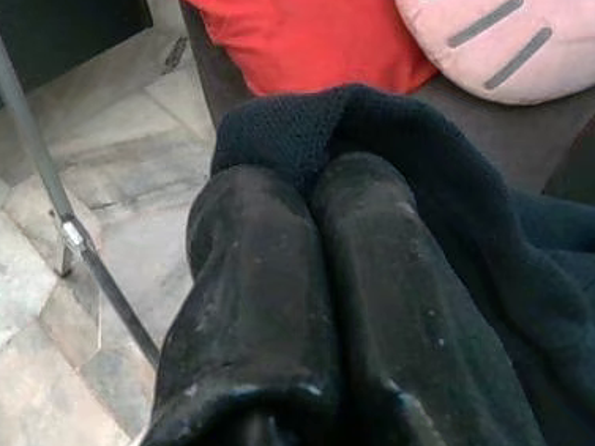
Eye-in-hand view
Q: What depth does the camera see the metal rack leg at pixel (3,89) at?
A: Roughly 25.8 in.
Q: Tell me which of the surface at (548,93) and the surface at (493,216) is more distant from the lens.
A: The surface at (548,93).
Q: What's the range from the camera to the surface at (403,257)?
A: Roughly 2.6 in.
Q: What's the camera's distance to the surface at (310,243)?
A: Roughly 2.7 in.
Q: The metal rack leg at pixel (3,89) to the surface at (366,44), how far?
A: Roughly 15.2 in.
Q: Depth reading at the surface at (275,180)?
A: Roughly 3.4 in.
Q: Tell me whether the surface at (366,44) is closer to the camera than the surface at (281,185).
A: No.
